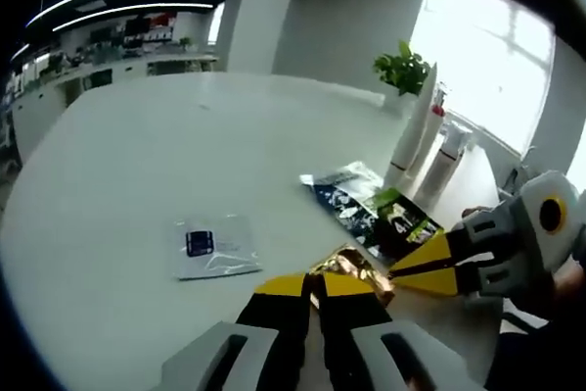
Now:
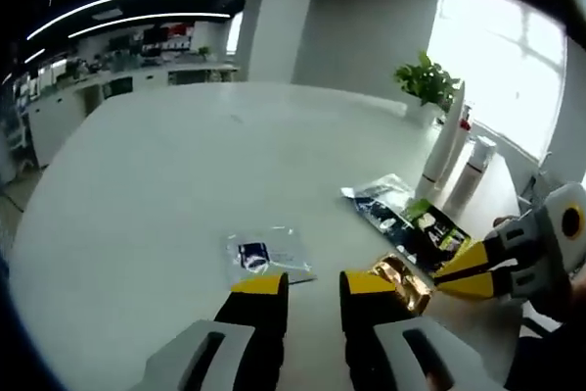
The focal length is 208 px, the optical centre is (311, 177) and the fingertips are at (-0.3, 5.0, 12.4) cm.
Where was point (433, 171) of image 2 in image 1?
[403, 159]
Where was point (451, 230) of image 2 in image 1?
[422, 221]
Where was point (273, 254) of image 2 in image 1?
[218, 243]
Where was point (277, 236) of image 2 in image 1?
[225, 224]
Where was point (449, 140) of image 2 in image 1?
[419, 125]
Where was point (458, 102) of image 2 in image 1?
[429, 84]
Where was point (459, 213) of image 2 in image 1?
[432, 203]
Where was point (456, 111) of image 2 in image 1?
[427, 93]
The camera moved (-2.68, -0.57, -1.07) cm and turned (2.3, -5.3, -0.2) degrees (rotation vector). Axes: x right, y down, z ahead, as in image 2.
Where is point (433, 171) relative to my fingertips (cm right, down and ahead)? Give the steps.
Match in image 1: (403, 159)
Lens distortion: too large to triangulate
Depth by eye ≈ 26.1 cm
Right of the camera ≈ 17.6 cm
Down from the camera ≈ -0.8 cm
Offset = (right, down, depth) - fingertips = (17.6, -0.8, 26.1) - (-0.3, 5.0, 12.4) = (17.9, -5.8, 13.7) cm
If I closed now, would that point be between the fingertips? no
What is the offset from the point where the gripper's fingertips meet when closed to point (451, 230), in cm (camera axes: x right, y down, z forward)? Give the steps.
Match in image 1: (422, 221)
Lens distortion: too large to triangulate
Depth by eye ≈ 21.7 cm
Right of the camera ≈ 18.1 cm
Down from the camera ≈ 6.9 cm
Offset = (right, down, depth) - fingertips = (18.1, 6.9, 21.7) - (-0.3, 5.0, 12.4) = (18.4, 1.9, 9.3) cm
If I closed now, would that point be between the fingertips? no
